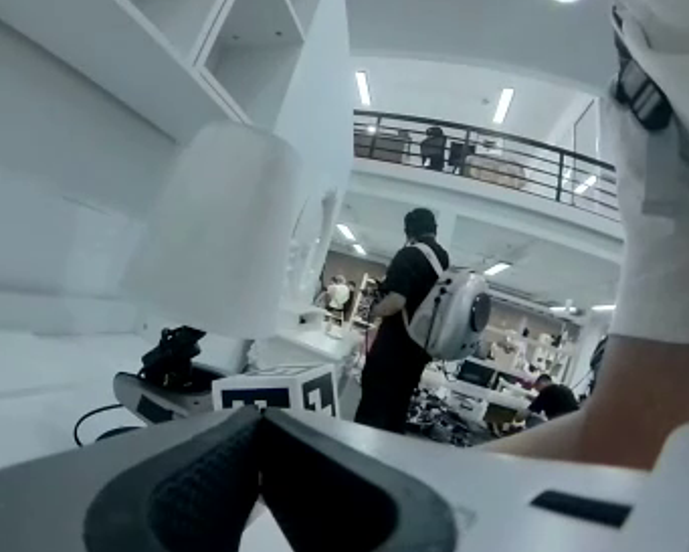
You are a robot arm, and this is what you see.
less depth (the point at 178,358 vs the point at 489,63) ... the point at 178,358
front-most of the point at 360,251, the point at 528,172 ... the point at 528,172
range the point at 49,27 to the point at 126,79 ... 6.3 inches
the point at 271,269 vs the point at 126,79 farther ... the point at 126,79
